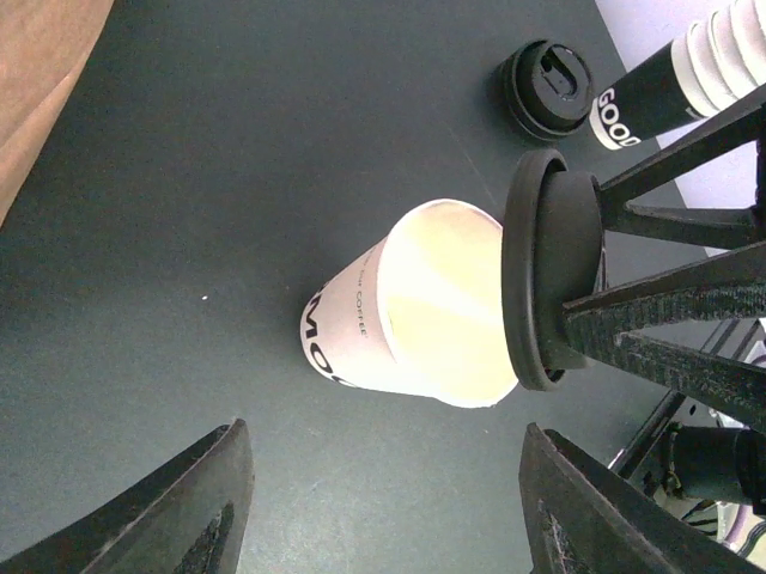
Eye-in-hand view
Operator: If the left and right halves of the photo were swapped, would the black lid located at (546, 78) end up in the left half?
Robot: yes
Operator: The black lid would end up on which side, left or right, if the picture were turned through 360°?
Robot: right
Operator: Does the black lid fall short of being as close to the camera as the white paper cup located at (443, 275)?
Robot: yes
